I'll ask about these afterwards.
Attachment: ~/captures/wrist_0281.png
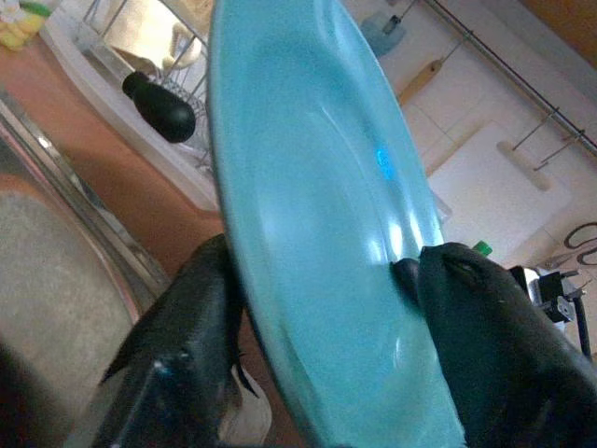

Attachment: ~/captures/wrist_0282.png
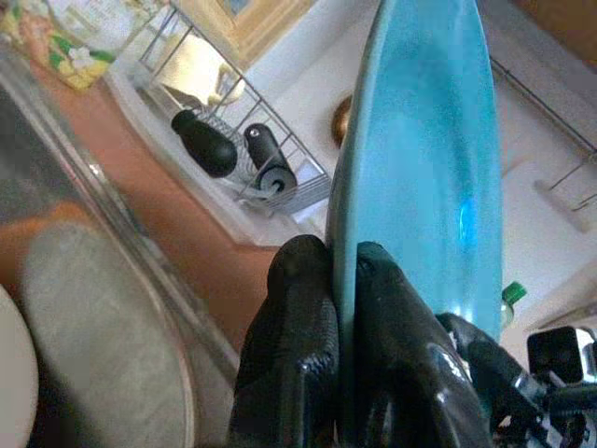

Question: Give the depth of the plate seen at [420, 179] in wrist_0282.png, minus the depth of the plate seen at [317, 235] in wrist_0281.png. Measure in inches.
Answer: 1.5 inches

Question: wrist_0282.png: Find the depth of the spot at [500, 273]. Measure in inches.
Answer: 9.5 inches

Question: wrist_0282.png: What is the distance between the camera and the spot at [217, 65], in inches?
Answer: 19.4 inches

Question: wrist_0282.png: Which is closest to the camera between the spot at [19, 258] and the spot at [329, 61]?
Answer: the spot at [19, 258]

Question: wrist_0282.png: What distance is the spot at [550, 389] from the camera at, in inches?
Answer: 8.6 inches

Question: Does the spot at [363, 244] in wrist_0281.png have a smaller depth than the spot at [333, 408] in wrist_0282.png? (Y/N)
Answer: N

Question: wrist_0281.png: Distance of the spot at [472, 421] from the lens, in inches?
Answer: 2.8 inches

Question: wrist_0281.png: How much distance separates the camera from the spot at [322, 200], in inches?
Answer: 6.3 inches

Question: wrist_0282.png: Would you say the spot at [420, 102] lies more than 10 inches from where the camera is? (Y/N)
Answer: N

